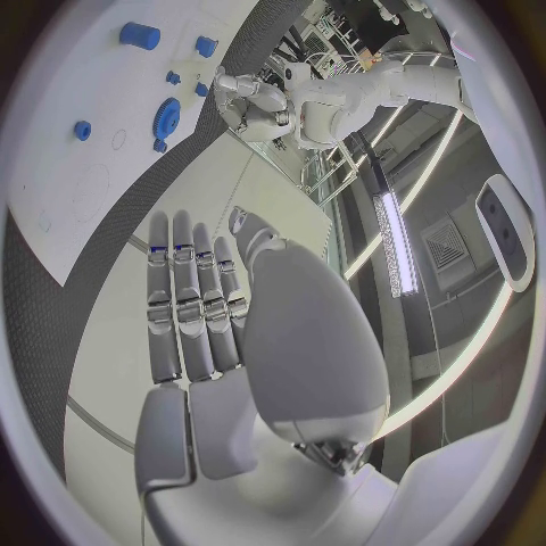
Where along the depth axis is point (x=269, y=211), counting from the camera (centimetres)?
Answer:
123.1 centimetres
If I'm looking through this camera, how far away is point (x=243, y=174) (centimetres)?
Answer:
110.2 centimetres
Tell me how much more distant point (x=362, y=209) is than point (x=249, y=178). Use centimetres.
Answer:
149.3 centimetres
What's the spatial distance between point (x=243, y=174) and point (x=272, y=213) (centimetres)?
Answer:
34.4 centimetres
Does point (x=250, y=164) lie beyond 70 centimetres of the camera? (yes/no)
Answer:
Yes
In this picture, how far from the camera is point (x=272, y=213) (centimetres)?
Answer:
124.4 centimetres
